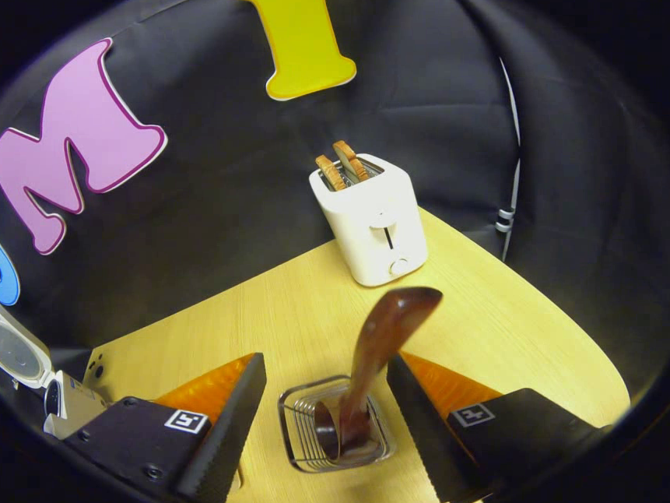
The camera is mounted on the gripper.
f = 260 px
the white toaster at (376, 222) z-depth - 294 mm
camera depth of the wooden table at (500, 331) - 239 mm
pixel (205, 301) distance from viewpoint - 502 mm
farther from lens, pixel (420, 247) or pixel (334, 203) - pixel (420, 247)
